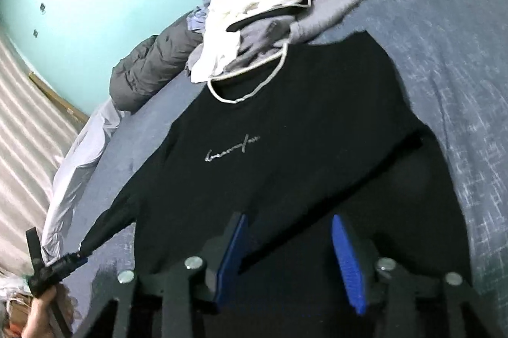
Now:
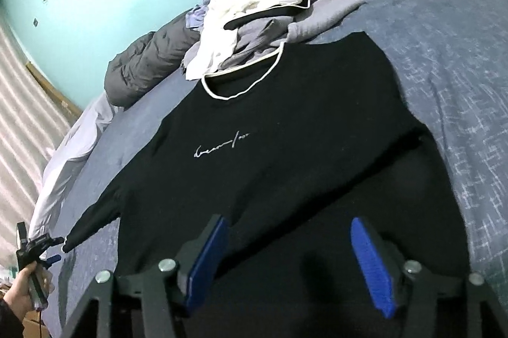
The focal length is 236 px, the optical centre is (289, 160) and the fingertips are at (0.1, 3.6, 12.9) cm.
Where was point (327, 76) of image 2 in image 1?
[331, 78]
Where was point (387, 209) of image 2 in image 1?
[391, 209]
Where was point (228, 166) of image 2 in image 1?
[237, 170]
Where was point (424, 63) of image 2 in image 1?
[425, 61]
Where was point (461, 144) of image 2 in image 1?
[462, 143]
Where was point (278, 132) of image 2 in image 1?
[285, 136]
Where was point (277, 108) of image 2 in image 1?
[284, 111]
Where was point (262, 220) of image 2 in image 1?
[274, 222]
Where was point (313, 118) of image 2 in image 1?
[318, 121]
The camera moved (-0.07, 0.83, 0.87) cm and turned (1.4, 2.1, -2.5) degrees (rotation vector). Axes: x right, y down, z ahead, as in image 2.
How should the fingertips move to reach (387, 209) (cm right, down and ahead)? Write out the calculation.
Same point in image 1: (391, 209)
Lens distortion: small
With the camera's turn undone = (391, 209) rotated by (-1.4, -2.1, 2.5) degrees = (379, 218)
Parallax in y = 218 - 209 = 9 px, too small to triangulate
Depth ~ 14.2 cm
Right of the camera ~ 6.3 cm
Down from the camera ~ 3.2 cm
Offset = (right, down, depth) - fingertips = (6.3, 3.2, 14.2) - (0.1, 3.6, 12.9) = (6.2, -0.4, 1.3) cm
Between the fingers? no
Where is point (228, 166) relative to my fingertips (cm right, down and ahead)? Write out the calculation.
Same point in image 1: (237, 170)
Lens distortion: small
With the camera's turn undone = (237, 170) rotated by (-1.4, -2.1, 2.5) degrees = (227, 173)
Parallax in y = 173 - 166 = 7 px, too small to triangulate
Depth ~ 24.7 cm
Right of the camera ~ -6.6 cm
Down from the camera ~ 0.7 cm
Offset = (right, down, depth) - fingertips = (-6.6, 0.7, 24.7) - (0.1, 3.6, 12.9) = (-6.7, -2.9, 11.8) cm
Between the fingers? no
